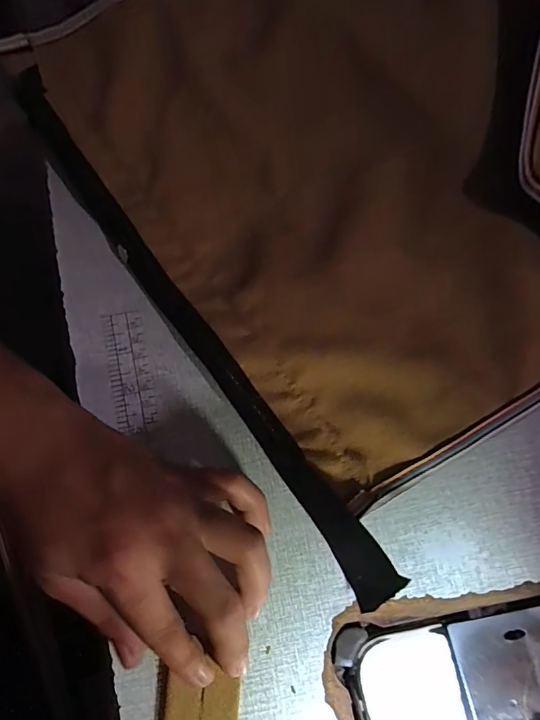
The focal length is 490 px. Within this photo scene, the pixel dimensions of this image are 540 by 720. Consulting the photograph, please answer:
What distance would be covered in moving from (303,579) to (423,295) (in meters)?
0.17

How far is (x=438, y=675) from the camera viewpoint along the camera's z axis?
221mm

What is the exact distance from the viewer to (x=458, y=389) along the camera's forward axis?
0.941ft

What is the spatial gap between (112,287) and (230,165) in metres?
0.10

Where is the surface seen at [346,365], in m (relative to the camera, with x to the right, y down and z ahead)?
(0.038, 0.009, 0.280)

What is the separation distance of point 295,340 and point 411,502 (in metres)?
0.11

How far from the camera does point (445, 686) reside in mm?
218

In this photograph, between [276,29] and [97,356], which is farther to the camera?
[276,29]

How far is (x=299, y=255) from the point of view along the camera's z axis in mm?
310

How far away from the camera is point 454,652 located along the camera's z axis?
0.748ft

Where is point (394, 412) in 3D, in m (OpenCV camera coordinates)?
(0.064, 0.033, 0.276)

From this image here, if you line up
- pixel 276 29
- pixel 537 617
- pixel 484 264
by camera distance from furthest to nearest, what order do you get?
pixel 276 29
pixel 484 264
pixel 537 617

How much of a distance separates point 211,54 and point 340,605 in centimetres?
35.6

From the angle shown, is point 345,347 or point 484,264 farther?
point 484,264

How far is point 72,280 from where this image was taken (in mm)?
302

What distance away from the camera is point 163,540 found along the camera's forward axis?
0.19 meters

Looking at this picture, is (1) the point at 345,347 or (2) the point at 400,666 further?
(1) the point at 345,347

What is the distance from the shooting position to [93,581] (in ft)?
0.57

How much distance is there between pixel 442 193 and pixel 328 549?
0.720ft

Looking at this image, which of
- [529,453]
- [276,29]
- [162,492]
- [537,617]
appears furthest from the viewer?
[276,29]

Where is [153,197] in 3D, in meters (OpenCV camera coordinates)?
(-0.073, -0.088, 0.317)

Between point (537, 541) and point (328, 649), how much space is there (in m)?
0.12

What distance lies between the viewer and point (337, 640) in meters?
0.22
